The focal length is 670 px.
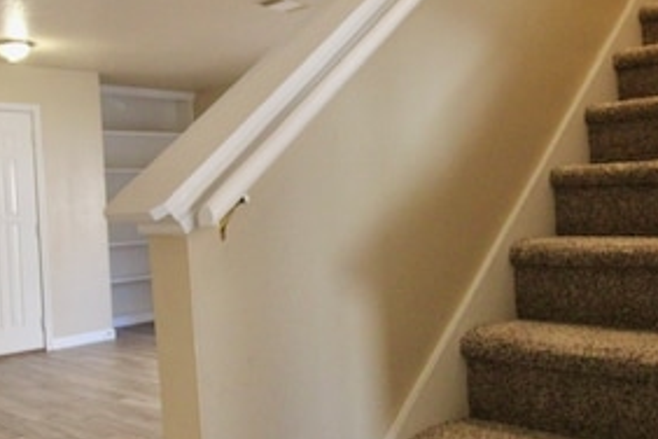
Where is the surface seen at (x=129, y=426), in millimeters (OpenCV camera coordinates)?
(-1018, 1050, 3343)

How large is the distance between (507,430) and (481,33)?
3.07ft

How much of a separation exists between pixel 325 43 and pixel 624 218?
993 mm

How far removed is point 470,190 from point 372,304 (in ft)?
1.45

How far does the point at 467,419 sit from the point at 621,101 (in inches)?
45.5

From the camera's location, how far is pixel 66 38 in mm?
4601

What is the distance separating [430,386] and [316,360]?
336 mm

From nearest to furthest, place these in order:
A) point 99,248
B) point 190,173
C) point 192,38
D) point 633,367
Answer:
point 190,173
point 633,367
point 192,38
point 99,248

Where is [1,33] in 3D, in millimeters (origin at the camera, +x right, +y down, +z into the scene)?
(-2184, -1229, 4350)

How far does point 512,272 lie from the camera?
1.70 meters

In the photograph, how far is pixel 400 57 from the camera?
1.44 m

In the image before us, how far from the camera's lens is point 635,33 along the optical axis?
7.65 ft

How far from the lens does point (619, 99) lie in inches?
86.3

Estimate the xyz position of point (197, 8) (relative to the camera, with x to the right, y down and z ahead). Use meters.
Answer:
(-0.83, -1.31, 4.15)

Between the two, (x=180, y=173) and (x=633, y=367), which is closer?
(x=180, y=173)

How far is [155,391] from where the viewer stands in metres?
4.04

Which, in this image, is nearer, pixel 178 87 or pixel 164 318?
pixel 164 318

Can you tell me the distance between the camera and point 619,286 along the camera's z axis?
61.6 inches

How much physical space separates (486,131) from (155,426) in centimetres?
241

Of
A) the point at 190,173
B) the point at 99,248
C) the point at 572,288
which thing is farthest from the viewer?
the point at 99,248

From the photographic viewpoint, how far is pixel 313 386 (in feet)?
4.00

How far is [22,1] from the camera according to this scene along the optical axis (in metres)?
3.72

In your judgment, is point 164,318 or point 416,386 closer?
point 164,318
